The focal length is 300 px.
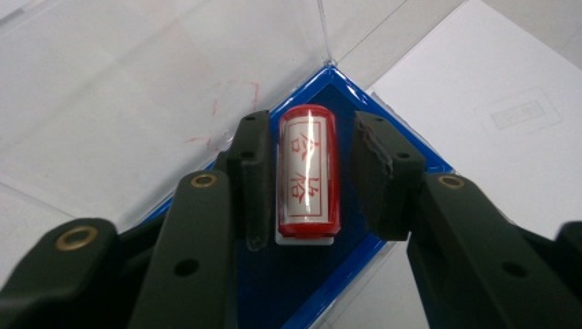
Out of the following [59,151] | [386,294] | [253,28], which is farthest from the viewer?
[253,28]

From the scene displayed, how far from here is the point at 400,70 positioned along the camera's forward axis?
6.87 inches

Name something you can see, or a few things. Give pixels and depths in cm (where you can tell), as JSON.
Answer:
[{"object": "blue tray", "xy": [309, 288], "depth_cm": 12.7}, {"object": "red cylindrical stamp", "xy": [306, 170]}]

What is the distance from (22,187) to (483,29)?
0.913 ft

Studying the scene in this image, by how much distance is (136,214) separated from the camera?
0.496ft

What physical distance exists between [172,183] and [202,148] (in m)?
0.02

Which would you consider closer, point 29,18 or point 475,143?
point 475,143

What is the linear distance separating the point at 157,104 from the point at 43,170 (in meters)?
0.07

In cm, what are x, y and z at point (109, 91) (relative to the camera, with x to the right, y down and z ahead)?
(-10.6, -4.3, 17.2)

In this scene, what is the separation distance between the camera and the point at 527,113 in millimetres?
166

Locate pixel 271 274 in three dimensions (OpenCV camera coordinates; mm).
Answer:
(-9, 48, 129)

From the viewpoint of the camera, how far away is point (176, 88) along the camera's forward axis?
6.78 inches

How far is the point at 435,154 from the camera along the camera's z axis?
144 millimetres

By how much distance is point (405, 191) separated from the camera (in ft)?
0.27

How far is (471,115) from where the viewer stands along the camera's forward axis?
0.17 metres

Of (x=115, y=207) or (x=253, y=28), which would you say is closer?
(x=115, y=207)

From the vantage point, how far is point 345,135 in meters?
0.15

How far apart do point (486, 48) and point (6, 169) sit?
0.919 ft
